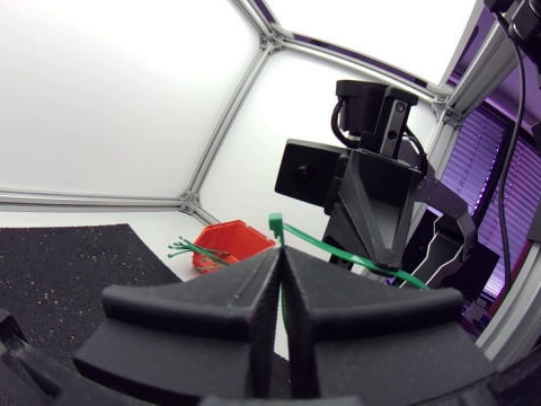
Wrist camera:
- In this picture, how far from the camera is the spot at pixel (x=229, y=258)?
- 31.3 inches.
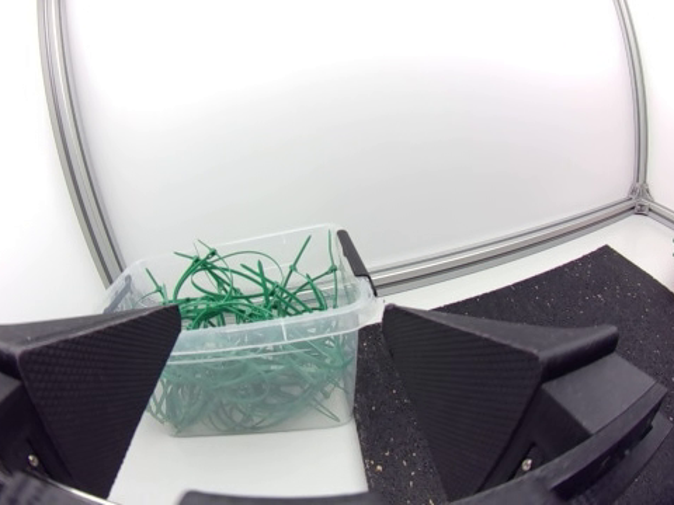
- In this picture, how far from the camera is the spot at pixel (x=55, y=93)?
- 12.0 inches.
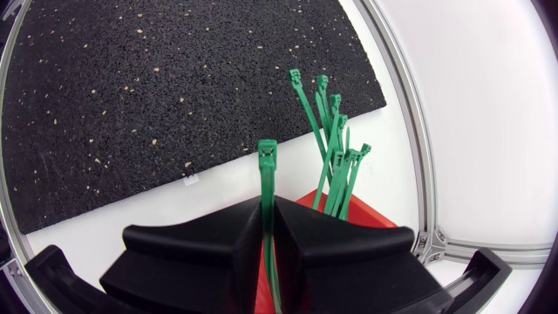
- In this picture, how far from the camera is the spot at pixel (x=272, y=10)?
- 8.6 inches.
